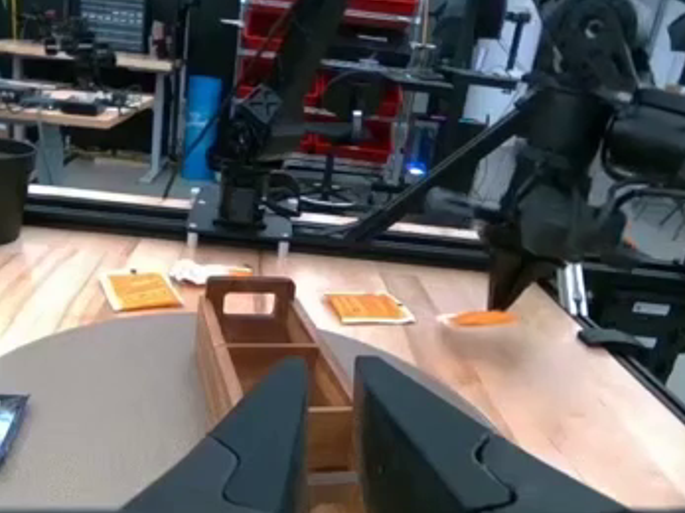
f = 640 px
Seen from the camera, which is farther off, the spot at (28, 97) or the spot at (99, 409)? The spot at (28, 97).
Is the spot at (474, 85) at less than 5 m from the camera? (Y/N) Y.
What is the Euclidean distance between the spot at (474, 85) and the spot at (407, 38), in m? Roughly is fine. Approx. 0.5 m.
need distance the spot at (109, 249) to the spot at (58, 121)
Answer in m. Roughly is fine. Approx. 1.4 m.
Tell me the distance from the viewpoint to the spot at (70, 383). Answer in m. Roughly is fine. Approx. 0.4 m.
